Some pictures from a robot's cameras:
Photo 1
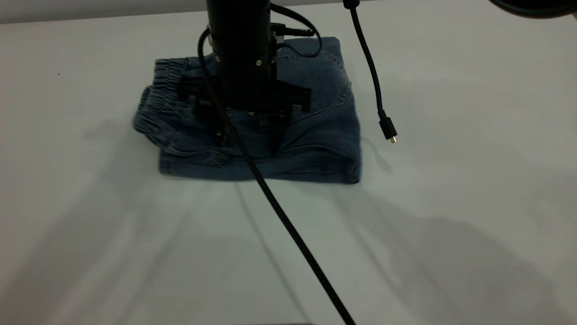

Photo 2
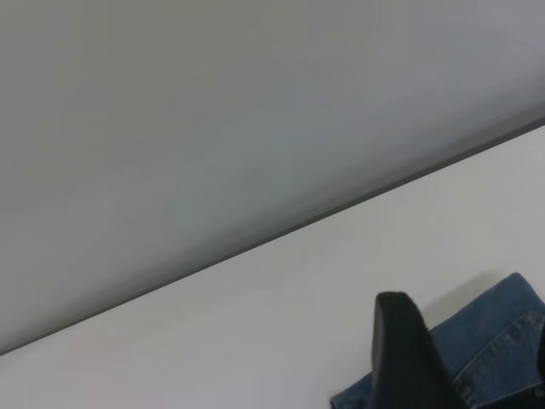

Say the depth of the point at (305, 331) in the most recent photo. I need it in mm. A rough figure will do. 524 mm.
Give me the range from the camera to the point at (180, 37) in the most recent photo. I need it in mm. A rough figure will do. 392 mm.
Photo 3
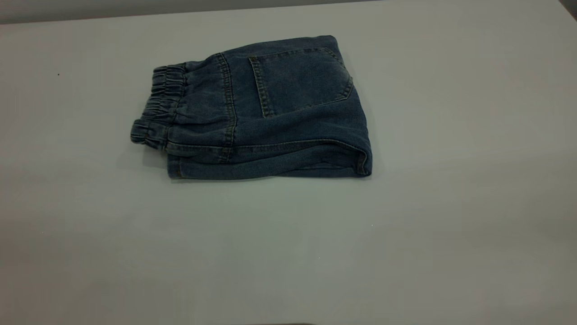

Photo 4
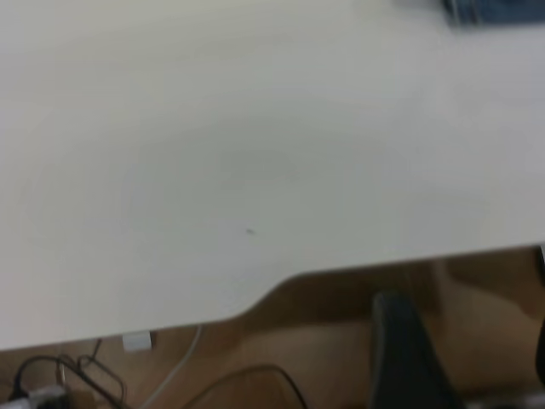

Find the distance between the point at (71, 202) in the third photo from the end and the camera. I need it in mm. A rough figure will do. 497 mm.
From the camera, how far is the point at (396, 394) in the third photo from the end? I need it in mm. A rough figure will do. 85 mm.
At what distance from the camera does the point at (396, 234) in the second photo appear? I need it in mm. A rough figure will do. 553 mm.
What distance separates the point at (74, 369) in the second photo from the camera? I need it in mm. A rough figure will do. 546 mm.
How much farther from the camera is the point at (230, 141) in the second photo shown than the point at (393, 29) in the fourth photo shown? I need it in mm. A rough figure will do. 105 mm.
